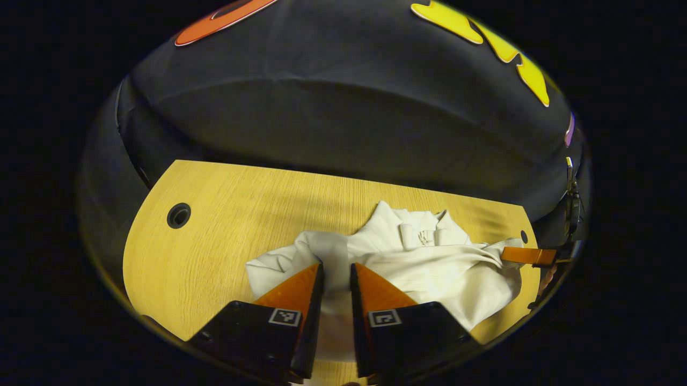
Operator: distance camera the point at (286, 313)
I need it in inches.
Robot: approx. 2.2 in
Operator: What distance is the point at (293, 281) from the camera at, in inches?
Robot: approx. 3.8 in
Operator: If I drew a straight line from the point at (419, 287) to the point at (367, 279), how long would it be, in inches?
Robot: approx. 3.4 in
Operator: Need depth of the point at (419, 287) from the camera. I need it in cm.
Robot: approx. 14.4 cm
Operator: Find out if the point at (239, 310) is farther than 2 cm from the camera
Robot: yes
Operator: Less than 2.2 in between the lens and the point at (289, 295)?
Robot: no
